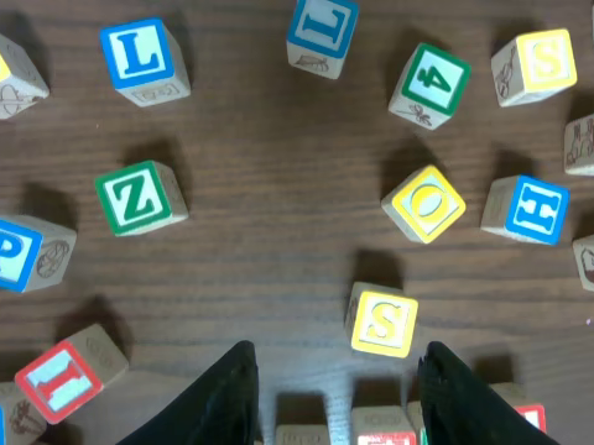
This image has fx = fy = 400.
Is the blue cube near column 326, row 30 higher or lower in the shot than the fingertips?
higher
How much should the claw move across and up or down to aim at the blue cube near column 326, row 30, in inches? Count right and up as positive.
-0.2, 2.8
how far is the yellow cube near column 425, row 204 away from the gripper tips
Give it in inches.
5.0
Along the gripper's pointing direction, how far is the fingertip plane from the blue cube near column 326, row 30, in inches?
5.9
